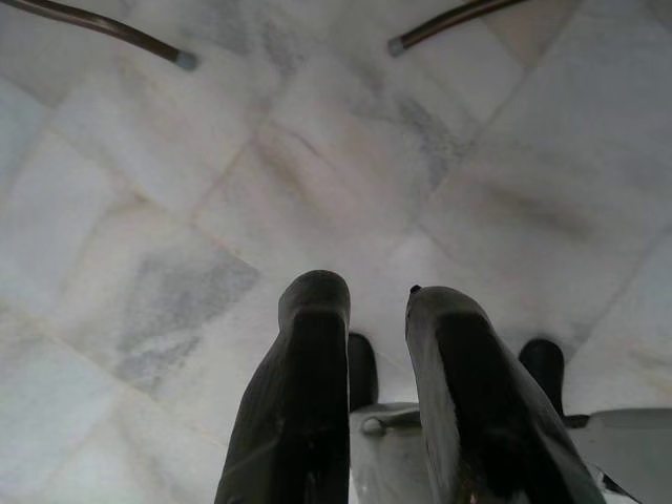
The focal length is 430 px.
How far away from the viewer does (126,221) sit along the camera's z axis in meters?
0.64

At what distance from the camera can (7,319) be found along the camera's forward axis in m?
0.64

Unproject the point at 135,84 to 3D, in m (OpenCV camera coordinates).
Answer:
(-0.317, -0.261, 0.653)

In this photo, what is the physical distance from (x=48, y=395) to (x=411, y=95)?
718mm

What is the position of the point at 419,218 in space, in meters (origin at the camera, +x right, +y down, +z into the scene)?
(0.123, -0.050, 0.647)

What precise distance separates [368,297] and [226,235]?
23.6cm

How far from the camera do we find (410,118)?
2.145 ft

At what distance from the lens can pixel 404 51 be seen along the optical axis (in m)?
0.66

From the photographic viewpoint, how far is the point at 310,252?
0.64 meters

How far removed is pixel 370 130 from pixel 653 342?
1.790 feet

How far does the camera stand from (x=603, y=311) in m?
0.64

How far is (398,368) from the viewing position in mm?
635

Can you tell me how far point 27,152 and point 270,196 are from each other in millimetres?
383

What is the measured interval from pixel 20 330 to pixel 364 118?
61.8 cm

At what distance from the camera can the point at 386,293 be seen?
641mm

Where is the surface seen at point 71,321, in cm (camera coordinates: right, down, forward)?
(-40.7, 10.7, 63.7)

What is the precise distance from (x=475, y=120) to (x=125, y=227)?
0.56m

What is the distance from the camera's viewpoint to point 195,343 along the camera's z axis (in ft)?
2.09
